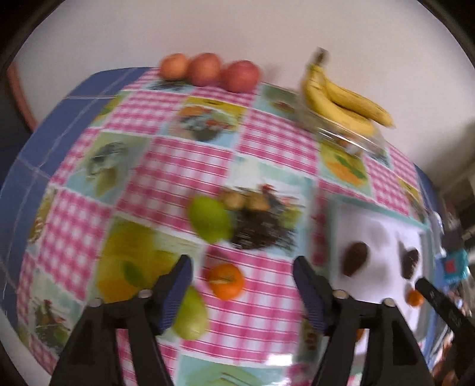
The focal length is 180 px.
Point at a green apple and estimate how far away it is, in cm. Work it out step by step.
Pixel: (209, 218)
Endpoints: (192, 198), (227, 239)
Apparent span = √((227 - 192)² + (239 - 198)²) = 54 px
Actual span ≈ 5.4 cm
Distance from the camera = focal length × actual span / apparent span = 180 × 5.4 / 54 = 18.0 cm
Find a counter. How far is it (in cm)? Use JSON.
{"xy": [267, 166], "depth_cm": 24.3}
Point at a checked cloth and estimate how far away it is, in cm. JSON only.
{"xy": [184, 166], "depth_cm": 22.7}
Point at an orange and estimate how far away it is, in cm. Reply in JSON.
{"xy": [226, 280], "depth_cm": 15.3}
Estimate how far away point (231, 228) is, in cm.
18.5
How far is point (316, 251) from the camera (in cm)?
20.9
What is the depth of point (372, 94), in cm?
28.6
